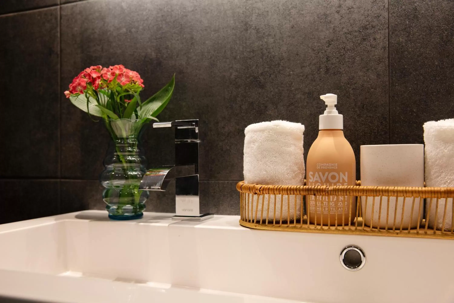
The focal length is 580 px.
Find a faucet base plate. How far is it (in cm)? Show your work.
Pixel: (194, 217)
Edge pixels: (171, 219), (214, 216)
Span in the image = sqrt((214 - 171)^2 + (219 - 216)^2) = 43 px
Actual span: about 6.7 cm
Distance = focal length * actual span / span in the image = 580 * 6.7 / 43 = 90.4 cm
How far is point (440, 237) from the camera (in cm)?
73.1
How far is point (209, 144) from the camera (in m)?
0.98
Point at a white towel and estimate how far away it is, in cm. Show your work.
Pixel: (274, 164)
Edge pixels: (273, 121), (277, 219)
Span in the image = sqrt((277 - 273)^2 + (219 - 121)^2) = 98 px
Actual span: about 13.7 cm
Distance = focal length * actual span / span in the image = 580 * 13.7 / 98 = 81.1 cm
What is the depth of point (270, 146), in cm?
80.3
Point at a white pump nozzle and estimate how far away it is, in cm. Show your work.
Pixel: (330, 114)
Edge pixels: (328, 93), (332, 129)
Span in the image = sqrt((332 - 328)^2 + (129 - 93)^2) = 36 px
Actual span: about 4.9 cm
Distance = focal length * actual span / span in the image = 580 * 4.9 / 36 = 78.9 cm
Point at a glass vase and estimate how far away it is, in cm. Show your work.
Pixel: (124, 170)
Edge pixels: (124, 219), (125, 119)
Span in the image = sqrt((125 - 124)^2 + (219 - 119)^2) = 100 px
Actual span: about 16.2 cm
Distance = focal length * actual span / span in the image = 580 * 16.2 / 100 = 94.0 cm
